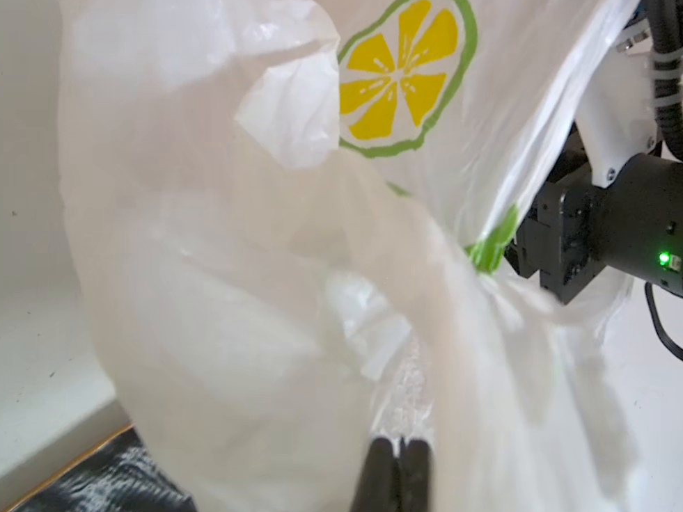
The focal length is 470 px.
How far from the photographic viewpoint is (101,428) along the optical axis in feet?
0.817

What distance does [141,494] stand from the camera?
23.6cm

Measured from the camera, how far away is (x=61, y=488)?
0.226 meters

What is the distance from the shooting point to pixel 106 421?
0.821 ft

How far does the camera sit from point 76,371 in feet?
0.821

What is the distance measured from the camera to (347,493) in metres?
0.134

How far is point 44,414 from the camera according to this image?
0.244 meters

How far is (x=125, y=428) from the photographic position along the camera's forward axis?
251 mm

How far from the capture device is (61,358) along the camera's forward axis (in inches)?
9.82
